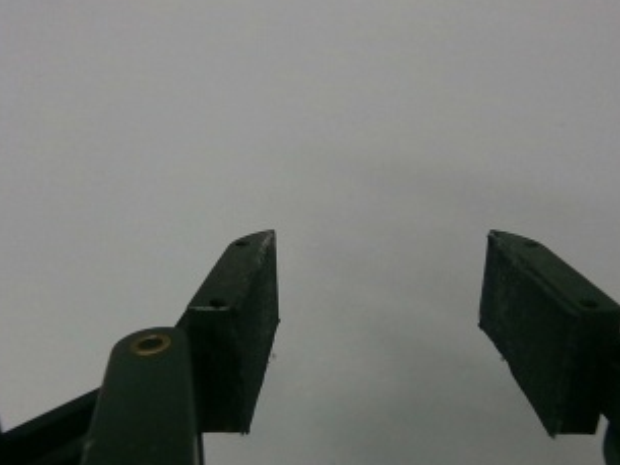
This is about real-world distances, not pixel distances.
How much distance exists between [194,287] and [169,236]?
2.5 cm

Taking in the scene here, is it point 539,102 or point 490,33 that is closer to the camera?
point 539,102

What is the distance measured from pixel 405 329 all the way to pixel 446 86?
0.402 ft

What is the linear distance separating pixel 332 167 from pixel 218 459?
110 mm

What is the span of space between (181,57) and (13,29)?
109 millimetres

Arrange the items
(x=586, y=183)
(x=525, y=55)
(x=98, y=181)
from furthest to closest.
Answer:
1. (x=525, y=55)
2. (x=98, y=181)
3. (x=586, y=183)

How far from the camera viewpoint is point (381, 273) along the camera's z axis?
147mm

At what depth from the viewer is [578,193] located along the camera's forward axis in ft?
0.52

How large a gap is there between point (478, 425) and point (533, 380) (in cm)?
4.6

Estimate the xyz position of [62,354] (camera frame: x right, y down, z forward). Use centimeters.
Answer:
(-7.7, 3.8, 14.2)

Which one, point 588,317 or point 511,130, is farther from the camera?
point 511,130

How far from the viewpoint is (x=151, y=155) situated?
19.0 cm

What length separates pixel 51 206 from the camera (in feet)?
0.59

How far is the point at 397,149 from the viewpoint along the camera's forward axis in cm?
17.9

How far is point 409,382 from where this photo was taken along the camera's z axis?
4.93 inches

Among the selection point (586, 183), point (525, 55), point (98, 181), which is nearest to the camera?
point (586, 183)

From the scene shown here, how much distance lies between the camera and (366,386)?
126 mm

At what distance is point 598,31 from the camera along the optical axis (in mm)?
215

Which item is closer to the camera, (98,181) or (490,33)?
(98,181)

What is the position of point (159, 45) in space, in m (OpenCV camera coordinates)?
(-0.079, -0.099, 0.240)

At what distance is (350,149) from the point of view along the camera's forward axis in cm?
18.2

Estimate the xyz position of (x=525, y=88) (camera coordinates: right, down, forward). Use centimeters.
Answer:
(9.9, -6.6, 19.5)

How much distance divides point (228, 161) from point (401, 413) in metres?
0.12
